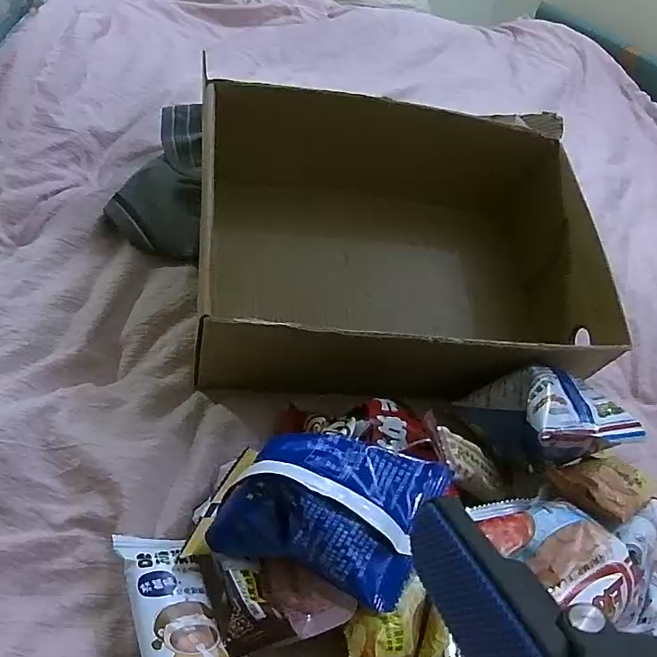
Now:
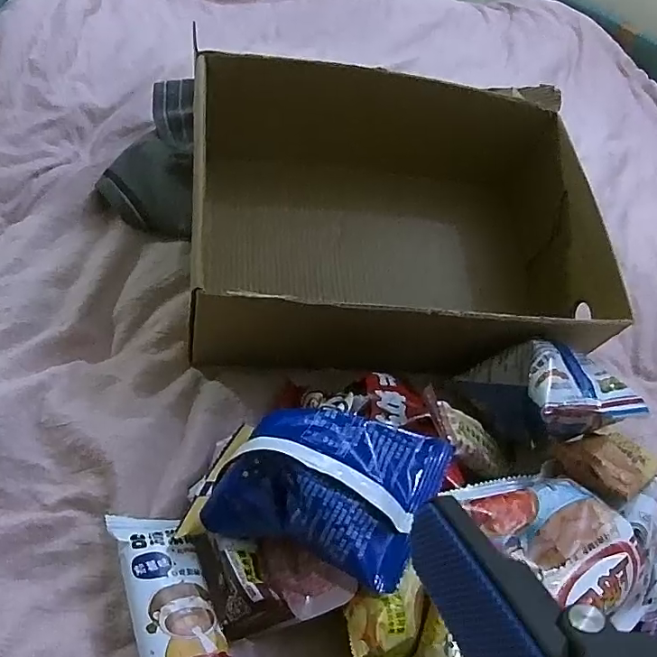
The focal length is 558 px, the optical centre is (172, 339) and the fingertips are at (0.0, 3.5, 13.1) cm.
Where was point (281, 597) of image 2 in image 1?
[282, 616]
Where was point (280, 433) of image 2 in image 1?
[283, 457]
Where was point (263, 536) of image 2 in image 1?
[265, 556]
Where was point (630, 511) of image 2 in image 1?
[625, 532]
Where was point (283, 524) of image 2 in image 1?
[285, 545]
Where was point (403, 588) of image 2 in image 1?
[402, 607]
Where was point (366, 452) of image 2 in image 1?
[367, 476]
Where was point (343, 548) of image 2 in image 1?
[343, 568]
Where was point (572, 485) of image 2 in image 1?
[569, 508]
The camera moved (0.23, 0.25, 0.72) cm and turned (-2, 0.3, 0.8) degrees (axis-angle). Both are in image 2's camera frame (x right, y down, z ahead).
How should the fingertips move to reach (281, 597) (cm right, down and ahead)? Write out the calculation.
Match in image 1: (282, 616)
Lens distortion: too large to triangulate
Estimated depth ≈ 20.4 cm
Right of the camera ≈ 4.4 cm
Down from the camera ≈ 10.4 cm
From the fingertips = (right, down, depth) - fingertips = (4.4, 10.4, 20.4) - (0.0, 3.5, 13.1) = (4.4, 6.9, 7.3) cm
If I closed now, would that point be between the fingertips? no
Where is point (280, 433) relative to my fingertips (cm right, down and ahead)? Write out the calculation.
Match in image 1: (283, 457)
Lens distortion: small
Without the rotation = (283, 457) rotated by (2, -0.3, -0.8) degrees = (281, 435)
Disparity in y = 435 - 433 = 2 px, too small to triangulate
Estimated depth ≈ 22.3 cm
Right of the camera = (x - centre x) × depth / focal length = (280 - 172) × 22.3 / 558 = 4.3 cm
Down from the camera = (y - centre y) × depth / focal length = (433 - 339) × 22.3 / 558 = 3.8 cm
From the fingertips = (right, down, depth) - fingertips = (4.3, 3.8, 22.3) - (0.0, 3.5, 13.1) = (4.3, 0.3, 9.2) cm
If I closed now, would that point be between the fingertips? no
